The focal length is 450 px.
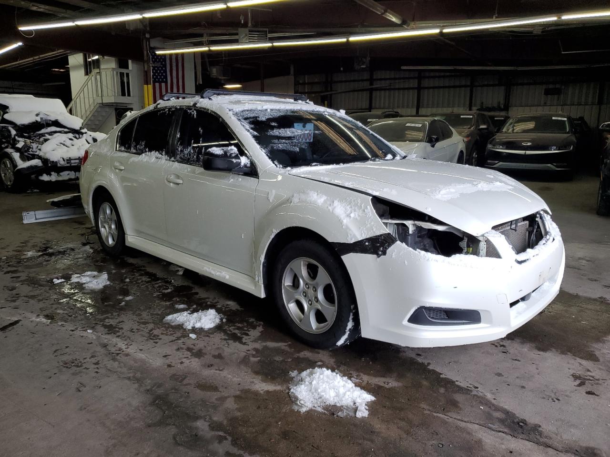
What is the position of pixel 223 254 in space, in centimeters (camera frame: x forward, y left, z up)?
(330, 59, -19)

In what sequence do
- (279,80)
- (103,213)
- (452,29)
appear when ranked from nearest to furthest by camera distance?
(103,213) < (452,29) < (279,80)

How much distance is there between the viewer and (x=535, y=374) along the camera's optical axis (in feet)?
8.80

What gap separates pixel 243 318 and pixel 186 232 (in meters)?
0.81

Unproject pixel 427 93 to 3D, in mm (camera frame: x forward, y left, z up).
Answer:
(21359, -5748, 6353)

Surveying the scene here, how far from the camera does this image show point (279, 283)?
295 centimetres

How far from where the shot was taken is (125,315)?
3.46m

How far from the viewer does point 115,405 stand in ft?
7.70

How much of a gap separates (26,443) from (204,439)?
80cm

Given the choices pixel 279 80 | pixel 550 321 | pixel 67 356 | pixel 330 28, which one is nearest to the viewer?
pixel 67 356

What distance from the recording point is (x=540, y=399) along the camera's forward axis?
2.43 meters

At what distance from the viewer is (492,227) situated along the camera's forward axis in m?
2.48

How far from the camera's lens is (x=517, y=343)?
3.06 m

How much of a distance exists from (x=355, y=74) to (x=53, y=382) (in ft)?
74.9

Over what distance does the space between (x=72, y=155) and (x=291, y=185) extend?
816 cm

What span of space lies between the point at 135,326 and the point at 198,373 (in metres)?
0.88

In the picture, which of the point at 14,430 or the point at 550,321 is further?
the point at 550,321

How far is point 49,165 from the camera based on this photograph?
30.1 ft

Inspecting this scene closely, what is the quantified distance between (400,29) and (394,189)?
31.3 feet

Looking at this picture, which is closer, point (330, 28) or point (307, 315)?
point (307, 315)

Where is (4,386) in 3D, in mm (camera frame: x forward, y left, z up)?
(2521, 1671, -880)

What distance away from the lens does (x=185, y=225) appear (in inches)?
140

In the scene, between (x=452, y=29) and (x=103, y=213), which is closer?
(x=103, y=213)
